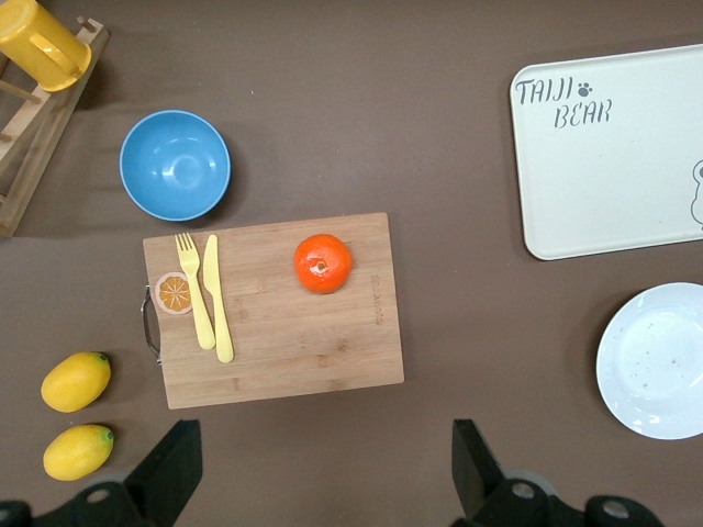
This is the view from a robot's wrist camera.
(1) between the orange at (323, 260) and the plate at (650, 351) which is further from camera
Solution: The plate
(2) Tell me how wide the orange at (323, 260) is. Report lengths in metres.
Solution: ~0.072 m
